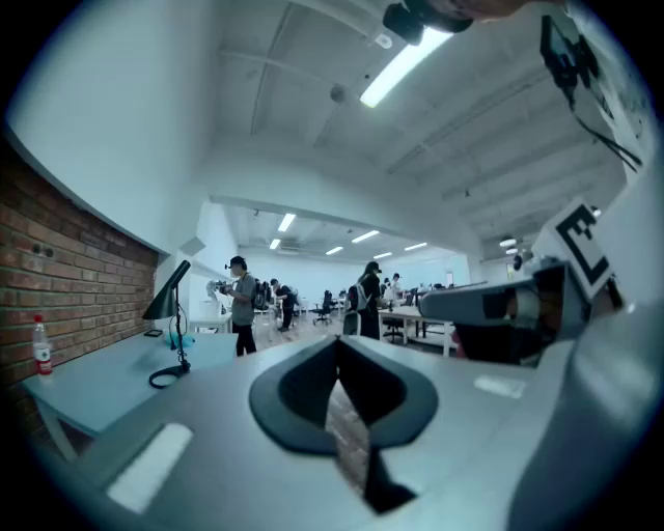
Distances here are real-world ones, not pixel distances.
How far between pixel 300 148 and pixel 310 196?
78.6 cm

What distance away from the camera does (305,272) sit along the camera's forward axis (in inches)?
209.29

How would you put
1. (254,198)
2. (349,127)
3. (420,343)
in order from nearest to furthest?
(254,198), (349,127), (420,343)

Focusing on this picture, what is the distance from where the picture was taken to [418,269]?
4.758 meters

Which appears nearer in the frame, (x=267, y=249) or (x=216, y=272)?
(x=216, y=272)

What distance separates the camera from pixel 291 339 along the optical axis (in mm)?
3333

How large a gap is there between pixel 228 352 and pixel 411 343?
3.021m

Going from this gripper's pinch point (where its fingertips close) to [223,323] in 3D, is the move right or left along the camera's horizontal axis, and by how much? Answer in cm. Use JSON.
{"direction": "left", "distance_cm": 127.8}

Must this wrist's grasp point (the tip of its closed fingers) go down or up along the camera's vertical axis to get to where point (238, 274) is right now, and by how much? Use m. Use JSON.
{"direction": "down", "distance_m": 0.113}

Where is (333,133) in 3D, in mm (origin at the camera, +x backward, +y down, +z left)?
(-1945, -1931, -12)

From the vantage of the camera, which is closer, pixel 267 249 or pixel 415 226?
pixel 415 226

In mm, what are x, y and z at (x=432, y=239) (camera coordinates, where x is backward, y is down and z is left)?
(-3160, -522, -2240)

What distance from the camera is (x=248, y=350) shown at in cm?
183.1

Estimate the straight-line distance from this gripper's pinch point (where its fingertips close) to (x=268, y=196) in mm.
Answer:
1920

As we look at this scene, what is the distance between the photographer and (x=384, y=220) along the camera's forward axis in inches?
98.84

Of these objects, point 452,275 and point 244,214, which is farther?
point 452,275

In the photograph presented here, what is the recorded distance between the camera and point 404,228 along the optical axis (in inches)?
107.69

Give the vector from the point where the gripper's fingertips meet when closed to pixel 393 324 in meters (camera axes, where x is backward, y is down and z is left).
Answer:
(-2.828, 1.211, -1.232)

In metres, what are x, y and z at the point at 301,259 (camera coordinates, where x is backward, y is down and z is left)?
(-5.309, -0.082, 1.080)

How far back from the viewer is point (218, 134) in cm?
139.2

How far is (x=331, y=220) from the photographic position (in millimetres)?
2190

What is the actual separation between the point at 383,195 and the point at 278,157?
1808mm

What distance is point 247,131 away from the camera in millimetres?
1530

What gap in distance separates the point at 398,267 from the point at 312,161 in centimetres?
403.7

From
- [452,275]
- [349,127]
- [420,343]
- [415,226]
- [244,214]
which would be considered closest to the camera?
[349,127]

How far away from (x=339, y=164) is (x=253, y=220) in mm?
2750

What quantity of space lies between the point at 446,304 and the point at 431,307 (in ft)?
0.044
